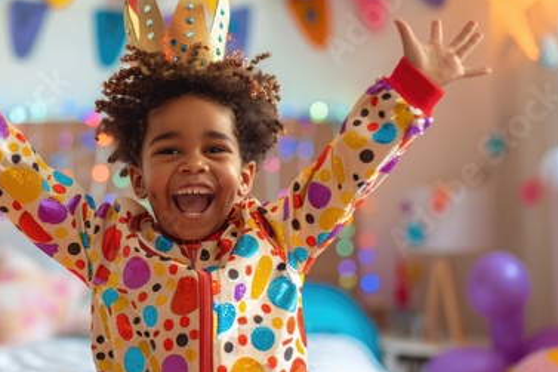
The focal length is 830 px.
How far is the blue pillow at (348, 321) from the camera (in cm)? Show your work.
Edges: (306, 281), (382, 361)
Actual size ≈ 38.5 cm
Size in pixels = √((382 - 306)² + (361 - 281)²) = 110 px
Distance = focal length × actual size / size in pixels = 830 × 38.5 / 110 = 290.5 cm
